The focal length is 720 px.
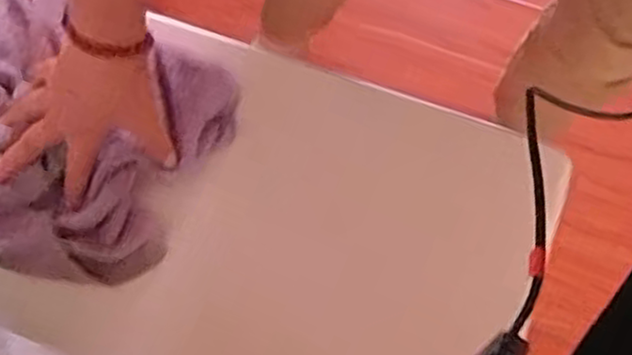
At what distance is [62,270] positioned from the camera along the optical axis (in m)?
0.56

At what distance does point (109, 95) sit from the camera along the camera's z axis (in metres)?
0.54

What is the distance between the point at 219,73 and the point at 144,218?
0.436ft

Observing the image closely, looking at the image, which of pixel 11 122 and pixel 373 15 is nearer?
pixel 11 122

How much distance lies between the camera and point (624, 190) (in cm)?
87.9

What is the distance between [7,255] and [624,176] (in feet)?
2.32

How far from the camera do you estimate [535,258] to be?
34.2cm

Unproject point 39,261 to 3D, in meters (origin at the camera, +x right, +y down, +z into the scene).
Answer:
(-0.213, 0.066, 0.553)

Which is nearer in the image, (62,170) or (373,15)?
(62,170)

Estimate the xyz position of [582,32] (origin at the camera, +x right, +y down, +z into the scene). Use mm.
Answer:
(257, -138, 696)

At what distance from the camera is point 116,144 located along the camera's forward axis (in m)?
0.55

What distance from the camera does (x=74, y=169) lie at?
54.4 centimetres

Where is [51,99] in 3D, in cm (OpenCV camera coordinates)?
(-19.6, -5.7, 54.1)

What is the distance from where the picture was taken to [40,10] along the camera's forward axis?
0.60 meters

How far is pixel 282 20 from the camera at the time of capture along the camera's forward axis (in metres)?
1.06

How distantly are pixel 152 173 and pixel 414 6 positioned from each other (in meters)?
0.59

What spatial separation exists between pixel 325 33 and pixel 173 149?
564 mm

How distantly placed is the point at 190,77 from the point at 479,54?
0.56m

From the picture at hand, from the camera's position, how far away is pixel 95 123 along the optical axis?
54.1 cm

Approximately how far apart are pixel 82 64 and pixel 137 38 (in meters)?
0.07
